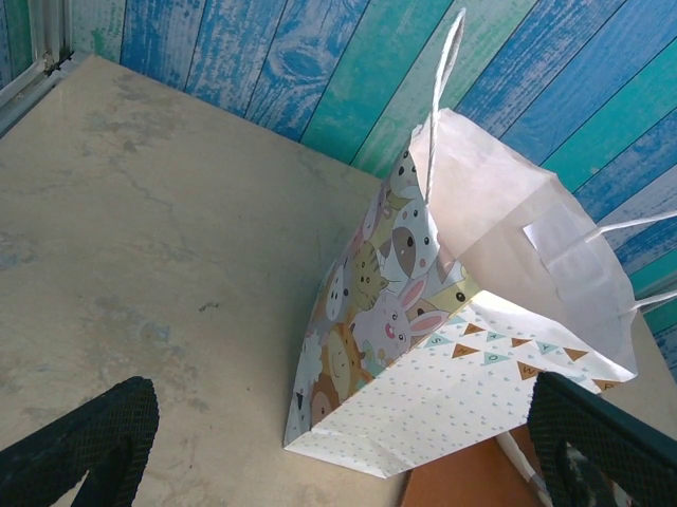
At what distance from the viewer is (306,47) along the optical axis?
1.886ft

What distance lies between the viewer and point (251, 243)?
1.653ft

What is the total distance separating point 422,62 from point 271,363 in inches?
17.99

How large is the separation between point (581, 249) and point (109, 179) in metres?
0.48

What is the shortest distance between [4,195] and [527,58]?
25.64 inches

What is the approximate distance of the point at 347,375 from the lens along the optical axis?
30.1cm

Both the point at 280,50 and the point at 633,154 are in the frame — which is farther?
the point at 633,154

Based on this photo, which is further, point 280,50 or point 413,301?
point 280,50

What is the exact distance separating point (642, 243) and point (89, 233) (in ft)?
3.11

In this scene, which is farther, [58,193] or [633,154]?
[633,154]

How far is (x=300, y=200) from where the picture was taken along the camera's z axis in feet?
1.94

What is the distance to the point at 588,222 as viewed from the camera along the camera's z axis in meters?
0.33

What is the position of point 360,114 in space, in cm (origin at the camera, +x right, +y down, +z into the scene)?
(3.1, -21.9, 64.6)

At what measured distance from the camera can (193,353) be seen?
394 millimetres

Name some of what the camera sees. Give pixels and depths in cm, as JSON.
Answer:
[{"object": "paper bag", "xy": [465, 317], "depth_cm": 22.0}]

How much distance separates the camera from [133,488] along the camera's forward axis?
0.282 feet

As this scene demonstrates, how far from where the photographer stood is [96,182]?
1.492 ft

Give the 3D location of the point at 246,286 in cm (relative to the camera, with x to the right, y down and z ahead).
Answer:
(-10.5, 3.7, 46.6)
